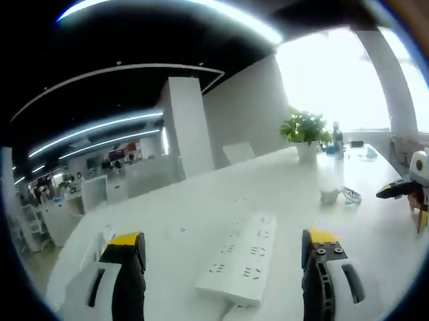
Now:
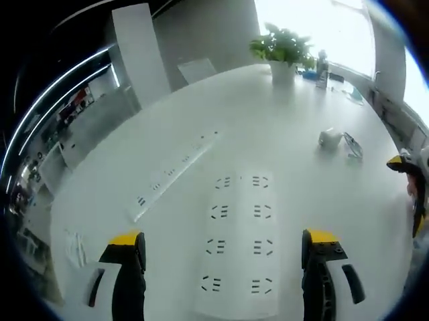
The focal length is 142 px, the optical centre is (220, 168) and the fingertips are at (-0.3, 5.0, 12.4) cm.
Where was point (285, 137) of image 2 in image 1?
[297, 199]
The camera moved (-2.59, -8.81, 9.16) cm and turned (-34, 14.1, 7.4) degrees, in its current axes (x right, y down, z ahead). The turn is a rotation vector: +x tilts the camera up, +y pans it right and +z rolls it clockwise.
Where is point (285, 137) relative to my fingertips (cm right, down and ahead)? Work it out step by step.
Match in image 1: (297, 199)
Lens distortion: too large to triangulate
Estimated depth ~ 28.8 cm
Right of the camera ~ 14.5 cm
Down from the camera ~ -6.9 cm
Offset = (right, down, depth) - fingertips = (14.5, -6.9, 28.8) - (-0.3, 5.0, 12.4) = (14.8, -11.9, 16.4) cm
If I closed now, would that point be between the fingertips? no
